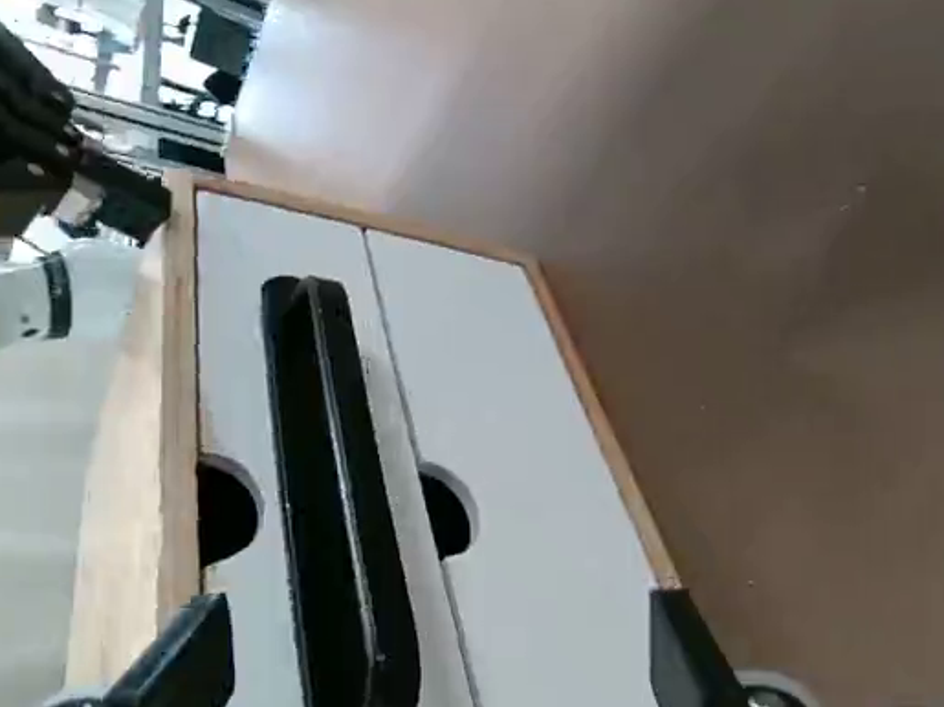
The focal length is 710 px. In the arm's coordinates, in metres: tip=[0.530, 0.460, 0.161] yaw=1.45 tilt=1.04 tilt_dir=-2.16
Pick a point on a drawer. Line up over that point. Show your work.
Drawer: pixel (253, 242)
Spot straight below the gripper: (858, 577)
Offset right in the picture ≈ -0.152 m
Offset up in the picture ≈ 0.141 m
Picture right, in the arm's axes = (cos(yaw), sin(yaw)) = (cos(1.45), sin(1.45)) = (0.121, 0.993)
Picture up, in the arm's axes = (-sin(yaw), cos(yaw)) = (-0.993, 0.121)
Move = offset right × picture right + offset up × picture up = -0.152 × (0.121, 0.993) + 0.141 × (-0.993, 0.121) = (-0.158, -0.134) m
Goal = tip + move = (0.530, 0.460) + (-0.158, -0.134) = (0.372, 0.326) m
Distance to move = √((-0.158)² + (-0.134)²) = 0.207 m
Lined up to begin with (within 0.02 m)? 0.207 ≥ 0.02, so no
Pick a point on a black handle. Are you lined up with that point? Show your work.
Black handle: pixel (351, 601)
Spot straight below the gripper: (858, 577)
Offset right in the picture ≈ -0.058 m
Offset up in the picture ≈ -0.004 m
Picture right, in the arm's axes = (cos(yaw), sin(yaw)) = (cos(1.45), sin(1.45)) = (0.121, 0.993)
Picture up, in the arm's axes = (-sin(yaw), cos(yaw)) = (-0.993, 0.121)
Move = offset right × picture right + offset up × picture up = -0.058 × (0.121, 0.993) + (-0.004) × (-0.993, 0.121) = (-0.003, -0.058) m
Goal = tip + move = (0.530, 0.460) + (-0.003, -0.058) = (0.527, 0.402) m
Distance to move = √((-0.003)² + (-0.058)²) = 0.058 m
Lined up (within 0.02 m)? 0.058 ≥ 0.02, so no
